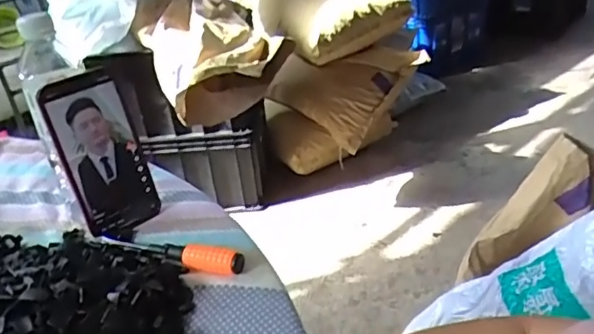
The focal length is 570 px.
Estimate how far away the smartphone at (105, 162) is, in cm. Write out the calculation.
Edges: (69, 77), (131, 228)
Physical span across the line of sight ≈ 15.8 cm
Apparent span = √((131 - 69)² + (228 - 77)²) = 163 px
Depth = focal length × physical span / apparent span = 570 × 15.8 / 163 = 55.3 cm
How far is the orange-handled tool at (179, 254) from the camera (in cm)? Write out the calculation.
Edges: (104, 241), (244, 265)
Physical span across the line of sight ≈ 12.8 cm
Apparent span = √((244 - 104)² + (265 - 241)²) = 142 px
Depth = focal length × physical span / apparent span = 570 × 12.8 / 142 = 51.4 cm
